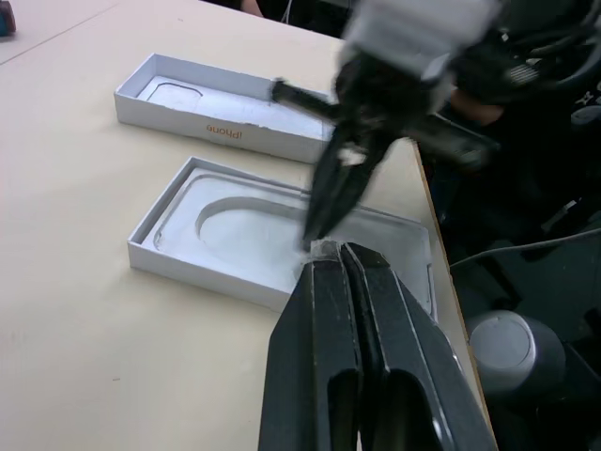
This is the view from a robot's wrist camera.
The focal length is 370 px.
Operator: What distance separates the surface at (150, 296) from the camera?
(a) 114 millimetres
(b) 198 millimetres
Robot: b
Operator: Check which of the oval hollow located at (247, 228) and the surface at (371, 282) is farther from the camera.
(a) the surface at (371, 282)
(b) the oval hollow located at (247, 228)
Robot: b
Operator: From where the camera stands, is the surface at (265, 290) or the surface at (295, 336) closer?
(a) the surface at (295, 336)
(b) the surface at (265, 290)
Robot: a
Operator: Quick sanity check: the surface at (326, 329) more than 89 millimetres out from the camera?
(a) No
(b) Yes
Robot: a
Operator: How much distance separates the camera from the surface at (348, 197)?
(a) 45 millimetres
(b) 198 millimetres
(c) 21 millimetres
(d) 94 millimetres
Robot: b
